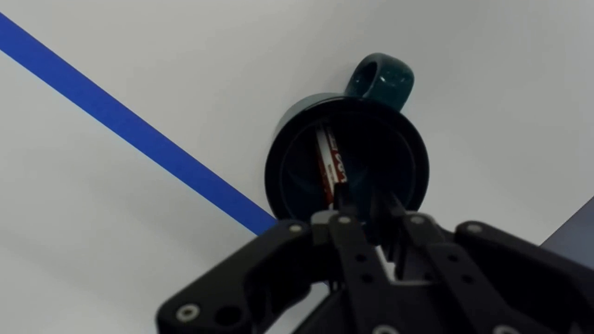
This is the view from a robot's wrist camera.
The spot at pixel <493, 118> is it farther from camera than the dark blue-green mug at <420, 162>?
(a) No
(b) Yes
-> b
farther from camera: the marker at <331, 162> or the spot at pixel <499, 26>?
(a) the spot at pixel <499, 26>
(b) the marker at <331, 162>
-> a
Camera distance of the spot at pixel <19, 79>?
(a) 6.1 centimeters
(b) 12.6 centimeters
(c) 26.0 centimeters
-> c
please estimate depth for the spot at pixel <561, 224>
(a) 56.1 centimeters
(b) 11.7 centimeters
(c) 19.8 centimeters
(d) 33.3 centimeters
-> d
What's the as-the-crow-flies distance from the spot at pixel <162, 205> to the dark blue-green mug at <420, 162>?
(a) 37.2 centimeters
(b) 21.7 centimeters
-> b
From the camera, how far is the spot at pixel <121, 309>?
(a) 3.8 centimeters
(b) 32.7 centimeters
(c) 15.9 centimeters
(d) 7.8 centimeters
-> b
